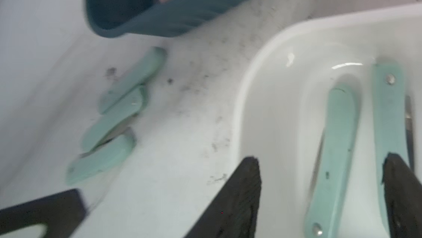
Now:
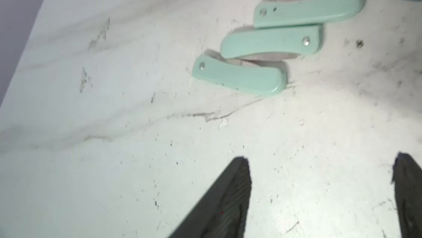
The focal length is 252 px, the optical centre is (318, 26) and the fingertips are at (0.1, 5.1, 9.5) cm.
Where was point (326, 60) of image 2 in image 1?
[154, 107]
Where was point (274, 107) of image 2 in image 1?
[132, 165]
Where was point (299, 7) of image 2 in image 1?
[124, 80]
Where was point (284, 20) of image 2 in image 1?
[117, 96]
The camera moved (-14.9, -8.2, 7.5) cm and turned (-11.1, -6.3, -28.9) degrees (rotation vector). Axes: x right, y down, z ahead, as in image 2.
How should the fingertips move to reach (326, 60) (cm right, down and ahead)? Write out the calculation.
In image 1: (154, 107)
Lens distortion: small
With the camera's turn undone = (154, 107) rotated by (11.1, 6.3, 28.9) degrees = (186, -21)
Parallax in x = 186 - 326 = -140 px
Pixels from centre = 186 - 318 = -132 px
Depth = (focal length * move right - pixels from centre * move ahead) / parallax = (252 * (-14.9) - (-132) * 7.5) / (-140) = (-3754.8 - (-990)) / (-140) = -2764.8 / (-140) = 19.7 cm
Right of the camera ≈ 0.7 cm
Down from the camera ≈ 2.5 cm
From the fingertips = (right, down, depth) - fingertips = (0.7, 2.5, 19.7) - (0.1, 5.1, 9.5) = (0.6, -2.6, 10.2) cm
Is that point where the fingertips would close? no
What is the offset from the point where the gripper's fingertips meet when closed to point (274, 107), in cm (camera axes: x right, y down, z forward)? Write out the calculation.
In image 1: (132, 165)
Lens distortion: small
With the camera's turn undone = (132, 165) rotated by (11.1, 6.3, 28.9) degrees = (152, 16)
Parallax in x = 152 - 274 = -122 px
Pixels from centre = 152 - 318 = -166 px
Depth = (focal length * move right - pixels from centre * move ahead) / parallax = (252 * (-14.9) - (-166) * 7.5) / (-122) = (-3754.8 - (-1245)) / (-122) = -2509.8 / (-122) = 20.6 cm
Right of the camera ≈ -3.5 cm
Down from the camera ≈ 6.2 cm
From the fingertips = (right, down, depth) - fingertips = (-3.5, 6.2, 20.6) - (0.1, 5.1, 9.5) = (-3.6, 1.1, 11.1) cm
Is that point where the fingertips would close? no
